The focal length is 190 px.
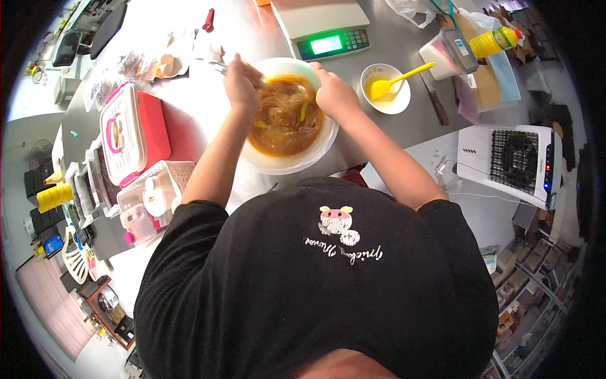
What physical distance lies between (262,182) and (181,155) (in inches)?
10.51

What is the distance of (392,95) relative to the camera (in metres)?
0.404

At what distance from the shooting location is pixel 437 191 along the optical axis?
245 mm

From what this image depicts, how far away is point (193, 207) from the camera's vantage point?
267mm

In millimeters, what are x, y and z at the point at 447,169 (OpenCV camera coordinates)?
(1278, -199, 1267)

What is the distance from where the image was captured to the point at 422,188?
0.826 feet

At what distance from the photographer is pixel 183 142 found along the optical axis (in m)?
0.487

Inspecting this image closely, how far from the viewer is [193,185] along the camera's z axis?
29.2 cm

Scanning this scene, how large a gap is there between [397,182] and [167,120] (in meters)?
0.610

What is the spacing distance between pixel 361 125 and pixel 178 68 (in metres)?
0.552

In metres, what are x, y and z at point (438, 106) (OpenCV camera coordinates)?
(0.415, -0.255, 0.412)

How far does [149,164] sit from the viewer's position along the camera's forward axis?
16.04 inches

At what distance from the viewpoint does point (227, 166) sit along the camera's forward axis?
299 mm

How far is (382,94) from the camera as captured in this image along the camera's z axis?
0.398 m

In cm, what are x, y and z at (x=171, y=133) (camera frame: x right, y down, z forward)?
(-37.2, -17.8, 47.1)
